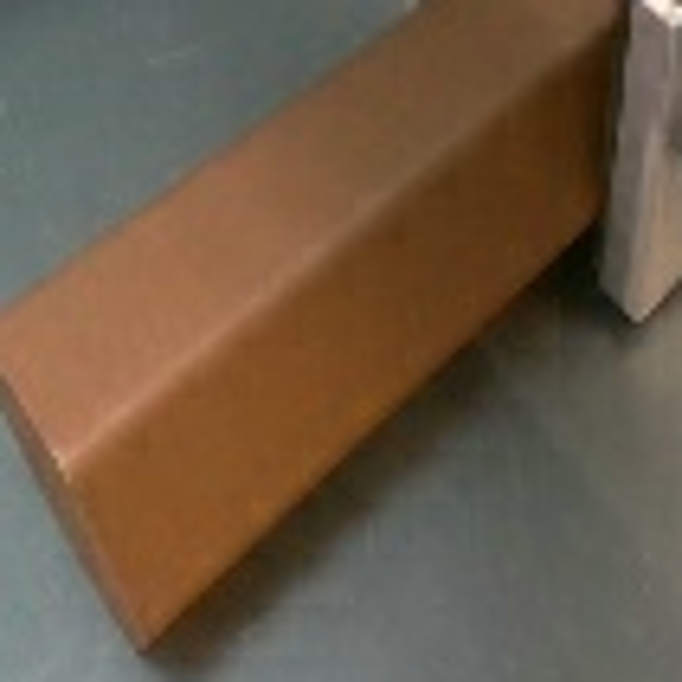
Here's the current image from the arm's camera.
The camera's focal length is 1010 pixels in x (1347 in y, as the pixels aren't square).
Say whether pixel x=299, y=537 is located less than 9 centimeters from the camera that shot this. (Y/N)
N

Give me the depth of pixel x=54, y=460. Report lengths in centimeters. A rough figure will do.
From the viewpoint of this photo, pixel x=54, y=460 is 11 centimeters away.

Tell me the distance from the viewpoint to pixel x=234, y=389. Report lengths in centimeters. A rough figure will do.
From where the picture was taken, pixel x=234, y=389 is about 12 centimeters away.

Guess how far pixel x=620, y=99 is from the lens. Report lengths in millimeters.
Pixel x=620, y=99 sits 139 millimeters from the camera.

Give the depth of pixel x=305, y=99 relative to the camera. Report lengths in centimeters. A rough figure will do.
The range from the camera to pixel x=305, y=99 is 13 centimeters.

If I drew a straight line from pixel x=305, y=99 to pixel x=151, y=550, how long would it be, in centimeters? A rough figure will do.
The segment joining pixel x=305, y=99 and pixel x=151, y=550 has a length of 5 centimeters.

